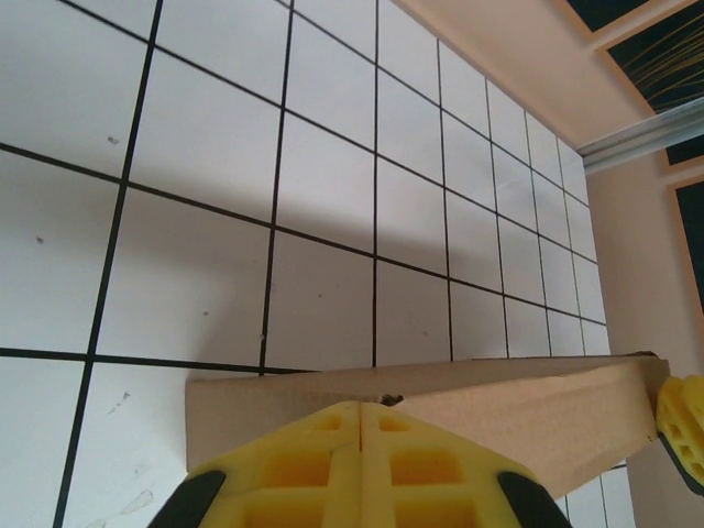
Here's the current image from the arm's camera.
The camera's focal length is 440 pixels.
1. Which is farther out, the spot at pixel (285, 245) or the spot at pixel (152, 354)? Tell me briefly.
The spot at pixel (285, 245) is deeper.
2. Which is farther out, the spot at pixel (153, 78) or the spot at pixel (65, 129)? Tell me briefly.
The spot at pixel (153, 78) is deeper.
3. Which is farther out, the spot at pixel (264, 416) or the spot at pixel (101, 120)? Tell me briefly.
The spot at pixel (101, 120) is deeper.
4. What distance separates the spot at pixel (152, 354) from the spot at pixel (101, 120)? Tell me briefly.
0.139 m
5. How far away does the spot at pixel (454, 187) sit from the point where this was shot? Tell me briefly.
It's roughly 0.476 m from the lens.
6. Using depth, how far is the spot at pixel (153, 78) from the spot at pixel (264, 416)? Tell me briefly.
The distance is about 0.231 m.
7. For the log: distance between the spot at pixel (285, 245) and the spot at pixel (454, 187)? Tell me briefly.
Close to 0.238 m.
